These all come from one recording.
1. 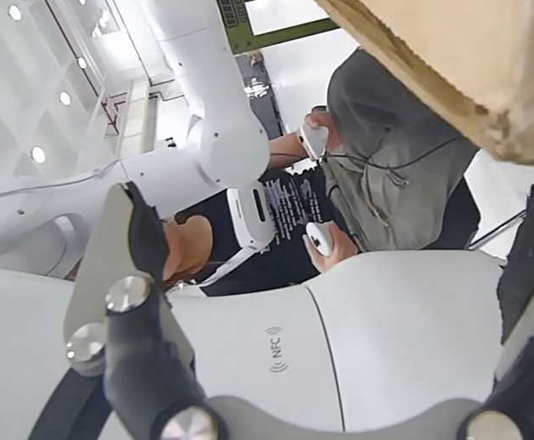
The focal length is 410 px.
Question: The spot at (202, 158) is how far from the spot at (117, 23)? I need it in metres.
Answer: 6.69

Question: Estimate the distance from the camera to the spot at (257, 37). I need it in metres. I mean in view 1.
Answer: 0.79

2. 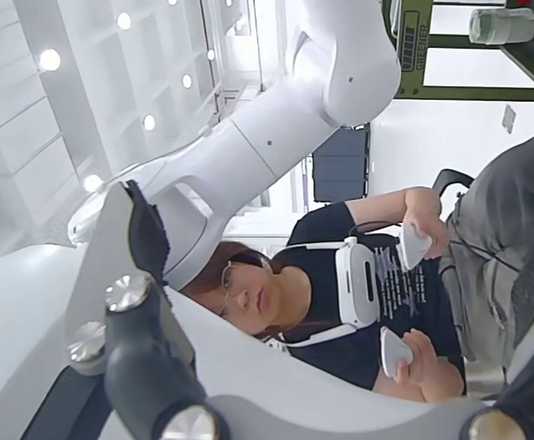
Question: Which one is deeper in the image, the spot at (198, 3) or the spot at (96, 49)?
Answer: spot at (198, 3)

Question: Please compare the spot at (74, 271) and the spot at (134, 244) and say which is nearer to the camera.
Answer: spot at (134, 244)

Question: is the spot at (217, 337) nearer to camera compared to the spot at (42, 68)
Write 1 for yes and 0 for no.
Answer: 1

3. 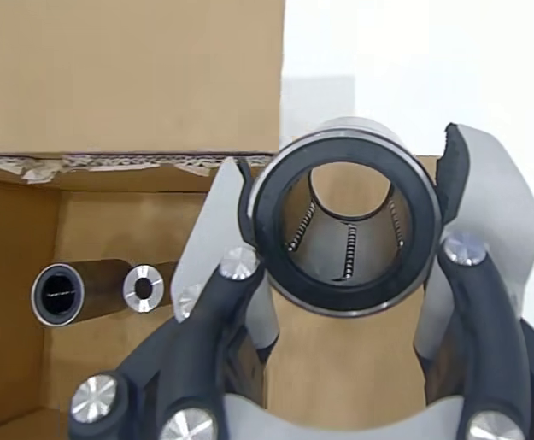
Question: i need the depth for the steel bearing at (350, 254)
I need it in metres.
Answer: 0.12

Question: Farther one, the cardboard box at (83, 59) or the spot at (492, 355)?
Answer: cardboard box at (83, 59)

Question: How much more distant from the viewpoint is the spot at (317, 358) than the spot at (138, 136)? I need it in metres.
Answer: 0.11

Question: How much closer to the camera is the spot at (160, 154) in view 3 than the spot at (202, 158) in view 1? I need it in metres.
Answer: 0.30

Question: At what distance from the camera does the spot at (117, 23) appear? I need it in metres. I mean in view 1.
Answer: 6.21

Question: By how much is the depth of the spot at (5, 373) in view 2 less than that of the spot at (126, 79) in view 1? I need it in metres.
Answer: 6.56

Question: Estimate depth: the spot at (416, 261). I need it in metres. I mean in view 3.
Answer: 0.09

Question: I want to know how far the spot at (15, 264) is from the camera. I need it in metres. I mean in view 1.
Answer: 0.51

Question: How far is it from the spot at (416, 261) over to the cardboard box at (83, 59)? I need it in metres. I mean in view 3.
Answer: 0.26

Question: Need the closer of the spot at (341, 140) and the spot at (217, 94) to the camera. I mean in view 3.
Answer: spot at (341, 140)

